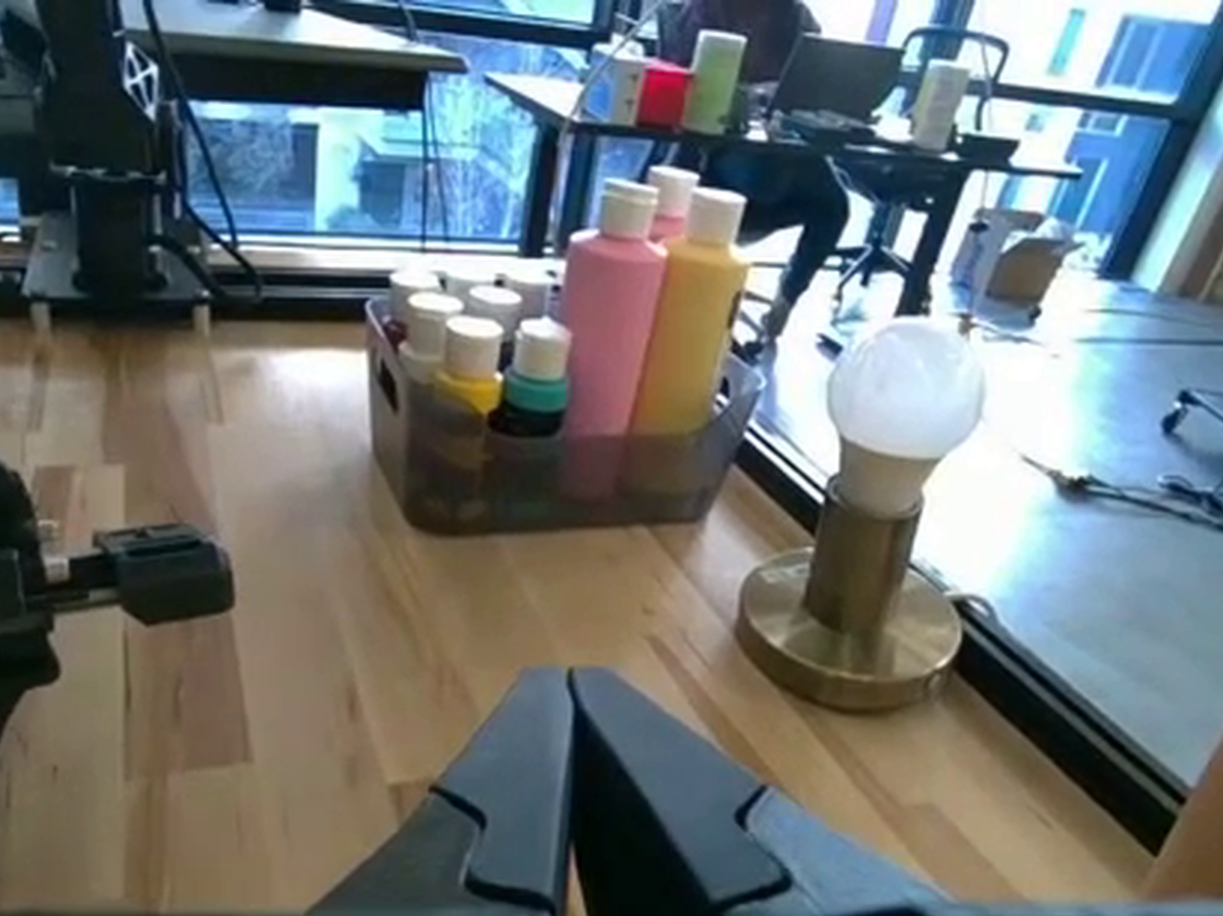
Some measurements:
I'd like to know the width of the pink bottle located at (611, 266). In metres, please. Somewhere near 0.045 metres.
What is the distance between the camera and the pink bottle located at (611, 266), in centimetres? Somewhere near 46.9 centimetres.
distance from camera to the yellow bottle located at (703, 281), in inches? The depth is 19.0 inches.
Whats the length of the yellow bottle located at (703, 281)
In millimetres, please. That's around 124 millimetres.
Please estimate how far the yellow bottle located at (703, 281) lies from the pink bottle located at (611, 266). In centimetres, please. About 5.0 centimetres apart.
